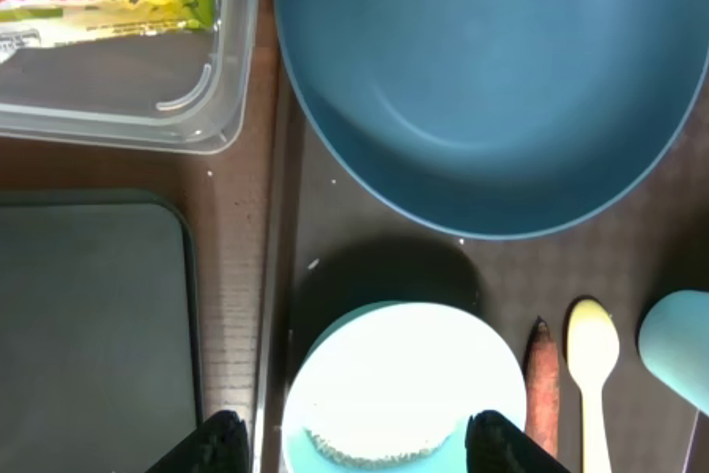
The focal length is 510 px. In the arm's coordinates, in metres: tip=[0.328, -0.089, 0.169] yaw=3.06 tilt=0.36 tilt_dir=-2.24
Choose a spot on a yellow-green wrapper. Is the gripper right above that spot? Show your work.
Yellow-green wrapper: pixel (51, 3)
Spot straight below the gripper: (282, 269)
Error right in the image ≈ -0.095 m
Error up in the image ≈ 0.116 m
Image right, in the arm's axes = (cos(yaw), sin(yaw)) = (cos(3.06), sin(3.06)) = (-0.997, 0.082)
Image up, in the arm's axes = (-sin(yaw), cos(yaw)) = (-0.082, -0.997)
Move = error right · image right + error up · image up = -0.095 · (-0.997, 0.082) + 0.116 · (-0.082, -0.997) = (0.085, -0.123) m
New position = tip + move = (0.328, -0.089) + (0.085, -0.123) = (0.413, -0.212) m
Length of the move = √(0.085² + (-0.123)²) = 0.150 m
Lined up (within 0.02 m)? 0.150 ≥ 0.02, so no
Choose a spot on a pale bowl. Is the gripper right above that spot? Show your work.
Pale bowl: pixel (396, 413)
Spot straight below the gripper: (282, 269)
Error right in the image ≈ 0.061 m
Error up in the image ≈ -0.081 m
Image right, in the arm's axes = (cos(yaw), sin(yaw)) = (cos(3.06), sin(3.06)) = (-0.997, 0.082)
Image up, in the arm's axes = (-sin(yaw), cos(yaw)) = (-0.082, -0.997)
Move = error right · image right + error up · image up = 0.061 · (-0.997, 0.082) + (-0.081) · (-0.082, -0.997) = (-0.054, 0.086) m
New position = tip + move = (0.328, -0.089) + (-0.054, 0.086) = (0.274, -0.003) m
Length of the move = √((-0.054)² + 0.086²) = 0.102 m
Lined up (within 0.02 m)? 0.102 ≥ 0.02, so no
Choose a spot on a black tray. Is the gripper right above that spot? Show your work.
Black tray: pixel (3, 350)
Spot straight below the gripper: (282, 269)
Error right in the image ≈ -0.134 m
Error up in the image ≈ -0.037 m
Image right, in the arm's axes = (cos(yaw), sin(yaw)) = (cos(3.06), sin(3.06)) = (-0.997, 0.082)
Image up, in the arm's axes = (-sin(yaw), cos(yaw)) = (-0.082, -0.997)
Move = error right · image right + error up · image up = -0.134 · (-0.997, 0.082) + (-0.037) · (-0.082, -0.997) = (0.137, 0.026) m
New position = tip + move = (0.328, -0.089) + (0.137, 0.026) = (0.465, -0.063) m
Length of the move = √(0.137² + 0.026²) = 0.139 m
Lined up (within 0.02 m)? 0.139 ≥ 0.02, so no
